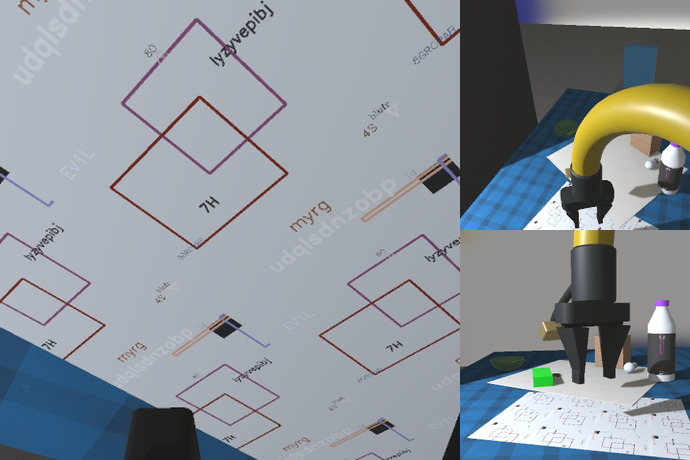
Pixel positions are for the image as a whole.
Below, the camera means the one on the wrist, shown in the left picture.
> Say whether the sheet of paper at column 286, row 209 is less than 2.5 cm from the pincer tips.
no
